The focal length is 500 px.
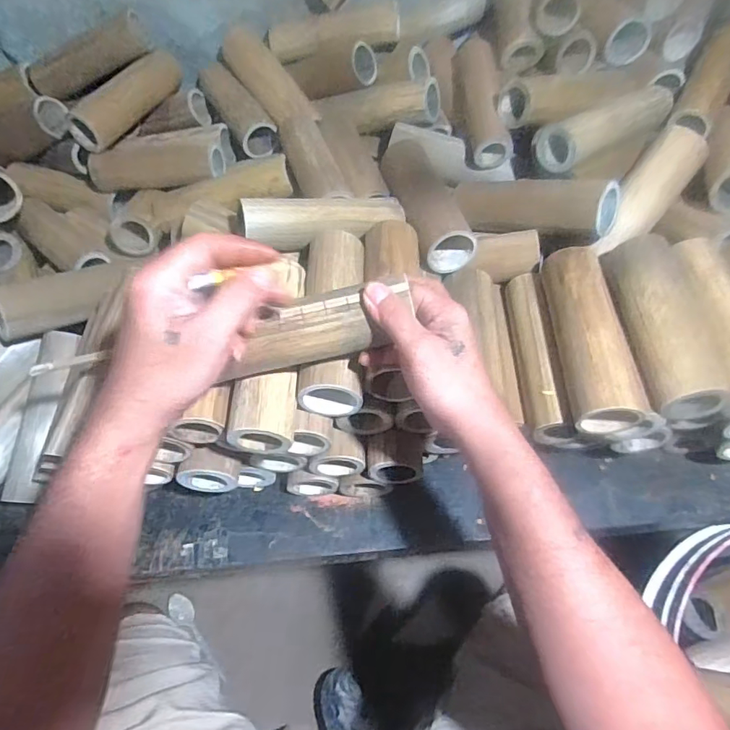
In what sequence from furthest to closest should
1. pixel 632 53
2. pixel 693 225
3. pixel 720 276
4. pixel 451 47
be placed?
1. pixel 451 47
2. pixel 632 53
3. pixel 693 225
4. pixel 720 276

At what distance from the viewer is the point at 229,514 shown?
535 millimetres

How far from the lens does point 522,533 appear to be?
0.320 metres

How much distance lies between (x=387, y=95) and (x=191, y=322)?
1.674 ft

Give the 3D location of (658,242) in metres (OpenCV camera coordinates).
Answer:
(0.287, -0.119, 0.489)

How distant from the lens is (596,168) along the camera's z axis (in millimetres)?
561

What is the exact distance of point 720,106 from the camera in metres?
0.566

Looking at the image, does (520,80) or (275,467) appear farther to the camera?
(520,80)

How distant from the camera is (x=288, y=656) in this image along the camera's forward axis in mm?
942

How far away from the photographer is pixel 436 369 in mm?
331

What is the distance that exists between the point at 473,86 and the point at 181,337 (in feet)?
1.812

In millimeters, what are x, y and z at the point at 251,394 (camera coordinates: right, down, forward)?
(-91, 24, 401)

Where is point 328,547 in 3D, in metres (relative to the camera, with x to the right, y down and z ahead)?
(-0.038, 0.190, 0.523)

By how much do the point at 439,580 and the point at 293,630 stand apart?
297 millimetres

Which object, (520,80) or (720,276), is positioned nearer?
(720,276)

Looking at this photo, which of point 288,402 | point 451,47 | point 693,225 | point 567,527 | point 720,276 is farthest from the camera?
point 451,47

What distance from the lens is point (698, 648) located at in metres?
0.527

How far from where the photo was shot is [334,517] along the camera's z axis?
0.536 meters

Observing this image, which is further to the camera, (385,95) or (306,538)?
(385,95)

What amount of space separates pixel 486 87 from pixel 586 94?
120 mm

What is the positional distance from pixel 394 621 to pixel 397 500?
229mm

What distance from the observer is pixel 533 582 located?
31.6 centimetres

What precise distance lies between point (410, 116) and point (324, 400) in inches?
16.93
